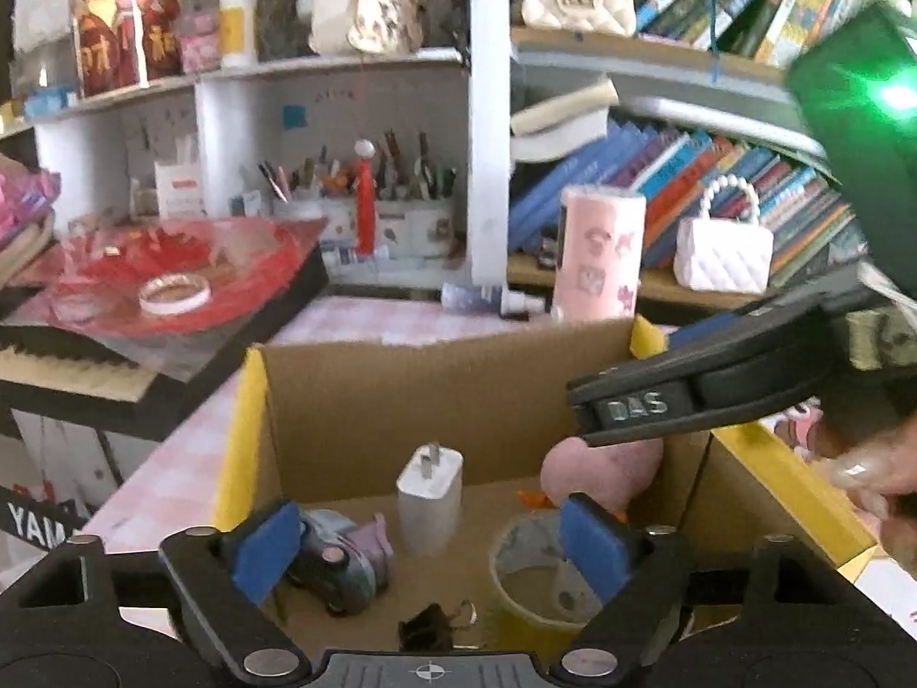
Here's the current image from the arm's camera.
Question: If you measured the white charger with a tape, what would you get along its longest side, in inches?
Answer: ~2.6 in

Question: Estimate how far from the lens the little toy car is. Report lengths in inches.
Answer: ~9.8 in

Question: If I drew a straight line from the black clip at (431, 628) to the tape roll at (540, 584), how long would it be, in inches?
Answer: ~2.5 in

Question: Give the 3D distance separating the little toy car at (337, 562) and the box at (315, 402). Report lengths in inches.
Answer: ~3.8 in

